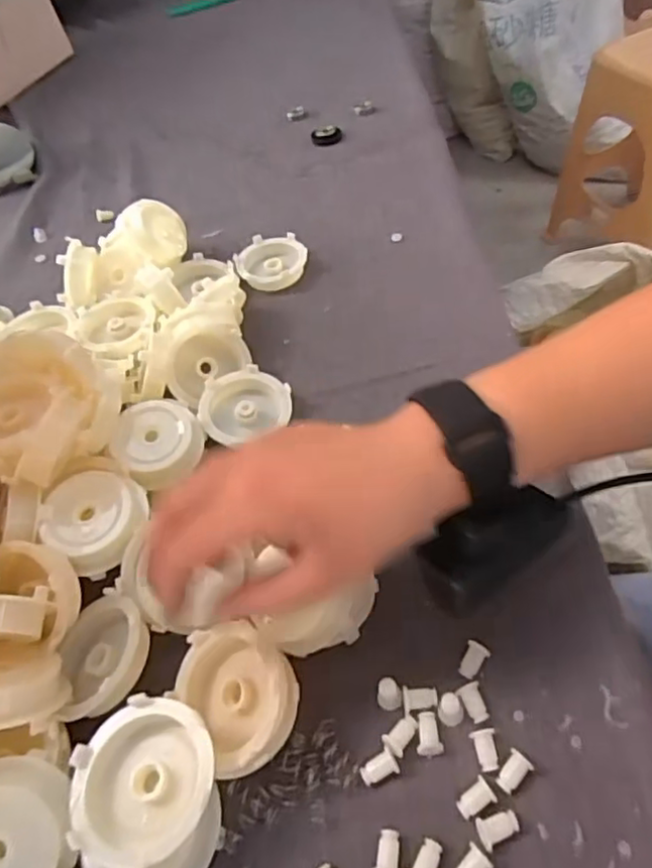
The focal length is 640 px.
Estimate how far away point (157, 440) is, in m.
0.387
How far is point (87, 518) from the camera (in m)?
0.347
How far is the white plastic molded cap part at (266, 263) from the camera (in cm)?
53.5
